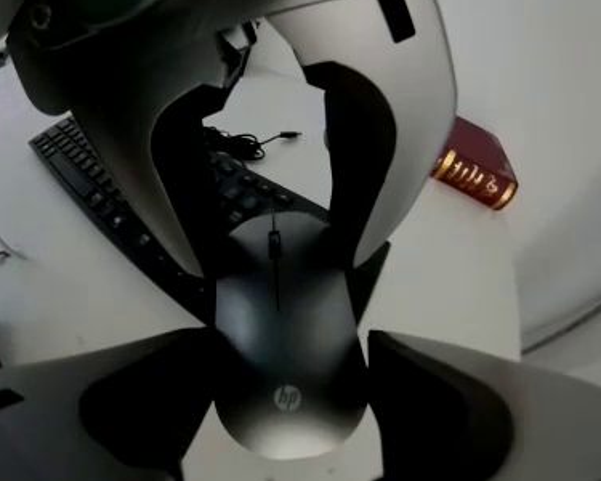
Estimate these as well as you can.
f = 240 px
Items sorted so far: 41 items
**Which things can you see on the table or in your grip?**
Mouse, keyboard, cable, red book

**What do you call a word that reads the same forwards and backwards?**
A palindrome

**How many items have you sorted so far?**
I have sorted 41 items so far.

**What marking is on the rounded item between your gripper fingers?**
A round hp logo

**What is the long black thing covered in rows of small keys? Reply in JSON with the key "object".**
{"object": "keyboard"}

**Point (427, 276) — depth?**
8.1 inches

